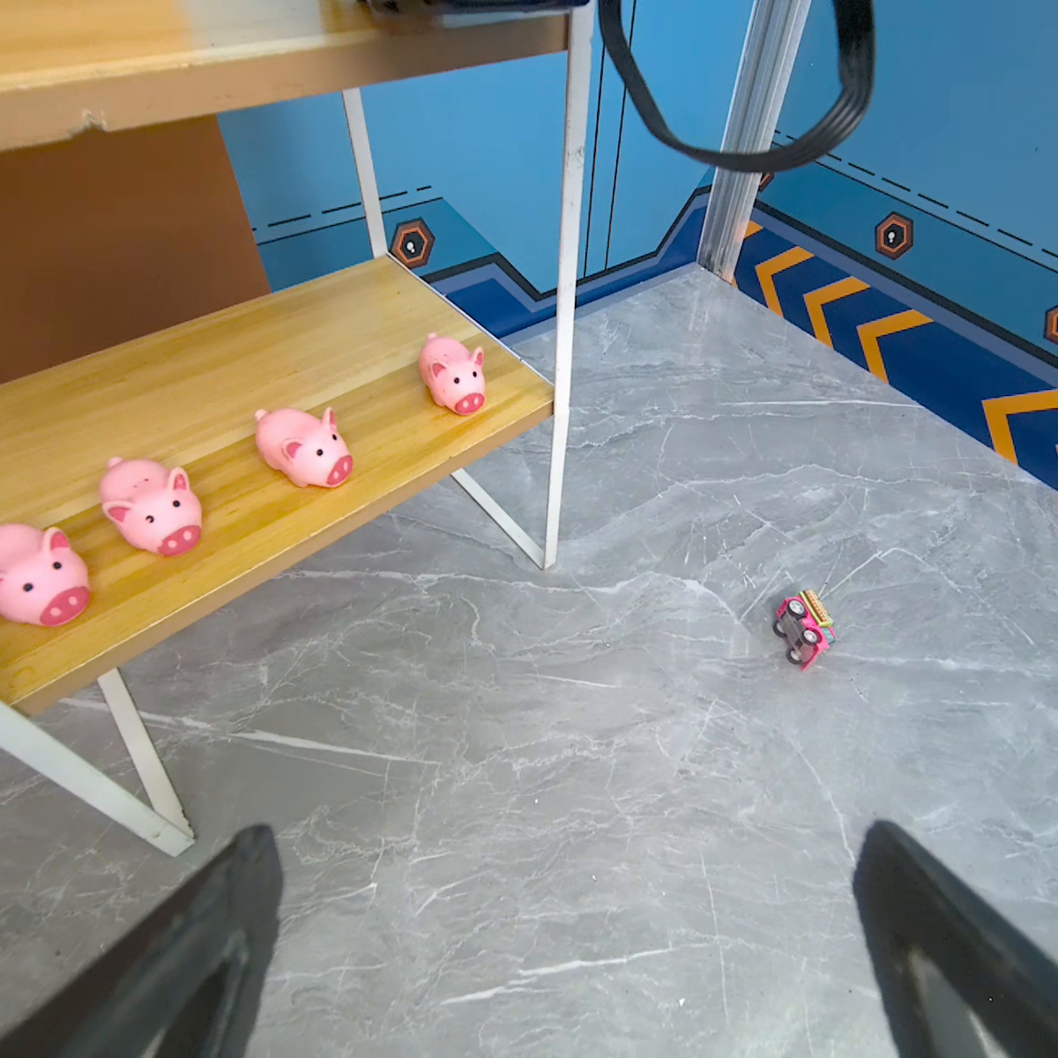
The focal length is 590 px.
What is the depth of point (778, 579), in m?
0.491
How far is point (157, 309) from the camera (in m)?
0.459
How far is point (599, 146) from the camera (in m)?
0.640
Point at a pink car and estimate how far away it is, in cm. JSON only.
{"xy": [802, 622], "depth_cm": 43.5}
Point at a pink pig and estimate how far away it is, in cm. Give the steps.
Pixel: (21, 563)
Edge pixels: (21, 623), (31, 525)
Apparent size = sqrt((31 - 21)^2 + (623 - 525)^2) = 99 px
Actual size: about 3.7 cm
Depth = focal length * actual size / apparent size = 590 * 3.7 / 99 = 22.1 cm
